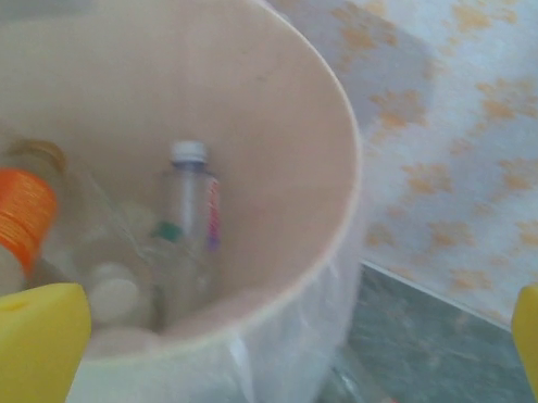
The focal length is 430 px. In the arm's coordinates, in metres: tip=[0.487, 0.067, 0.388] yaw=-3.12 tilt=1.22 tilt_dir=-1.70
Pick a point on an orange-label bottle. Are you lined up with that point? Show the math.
Orange-label bottle: at (7, 211)
Spot straight below the gripper: (211, 391)
Offset right in the picture ≈ -0.120 m
Offset up in the picture ≈ 0.106 m
Picture right, in the arm's axes = (cos(yaw), sin(yaw)) = (cos(-3.12), sin(-3.12)) = (-1.000, -0.022)
Picture up, in the arm's axes = (-sin(yaw), cos(yaw)) = (0.022, -1.000)
Move = offset right × picture right + offset up × picture up = -0.120 × (-1.000, -0.022) + 0.106 × (0.022, -1.000) = (0.122, -0.103) m
Target = tip + move = (0.487, 0.067) + (0.122, -0.103) = (0.609, -0.036) m
Length of the move = √(0.122² + (-0.103)²) = 0.160 m
Lined up (within 0.02 m)? 0.160 ≥ 0.02, so no
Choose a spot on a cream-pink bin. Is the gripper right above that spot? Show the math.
Cream-pink bin: at (310, 103)
Spot straight below the gripper: (211, 391)
Offset right in the picture ≈ 0.045 m
Offset up in the picture ≈ 0.180 m
Picture right, in the arm's axes = (cos(yaw), sin(yaw)) = (cos(-3.12), sin(-3.12)) = (-1.000, -0.022)
Picture up, in the arm's axes = (-sin(yaw), cos(yaw)) = (0.022, -1.000)
Move = offset right × picture right + offset up × picture up = 0.045 × (-1.000, -0.022) + 0.180 × (0.022, -1.000) = (-0.041, -0.181) m
Target = tip + move = (0.487, 0.067) + (-0.041, -0.181) = (0.446, -0.114) m
Length of the move = √((-0.041)² + (-0.181)²) = 0.186 m
Lined up (within 0.02 m)? 0.186 ≥ 0.02, so no
